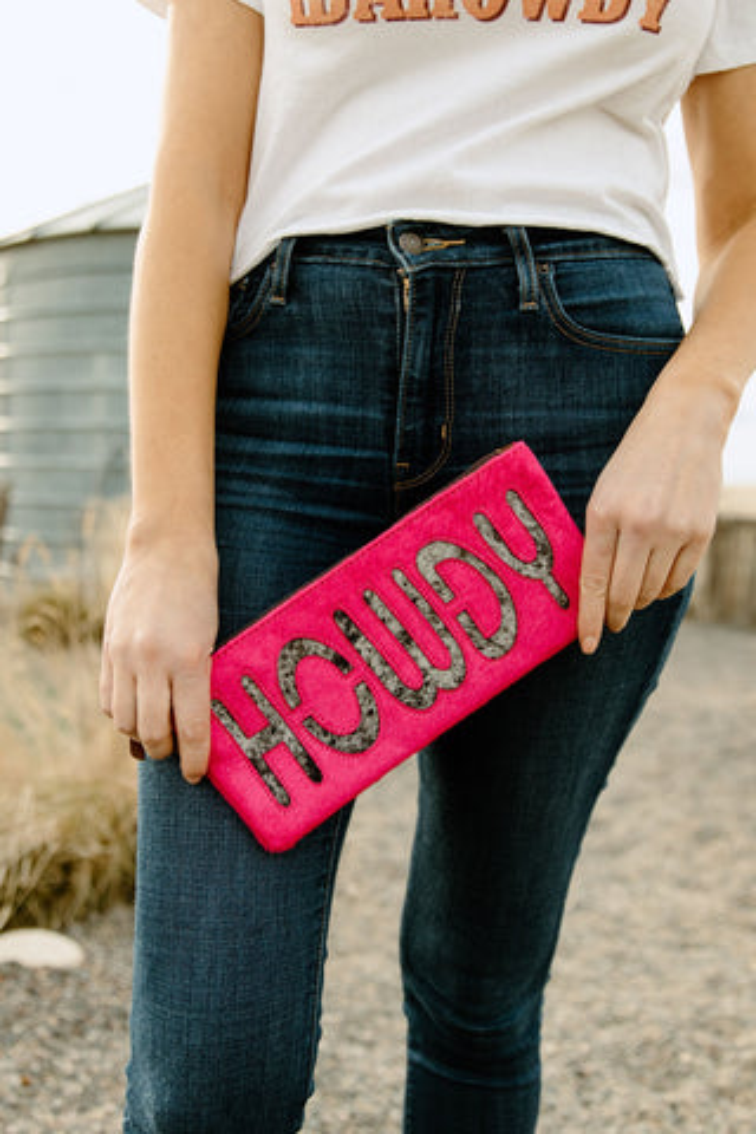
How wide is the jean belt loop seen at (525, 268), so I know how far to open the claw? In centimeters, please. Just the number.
1.1
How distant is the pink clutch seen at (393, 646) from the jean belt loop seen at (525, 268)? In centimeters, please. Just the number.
26.2
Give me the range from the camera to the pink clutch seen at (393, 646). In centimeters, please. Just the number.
108.1
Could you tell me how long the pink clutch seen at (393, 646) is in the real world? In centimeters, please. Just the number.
29.2
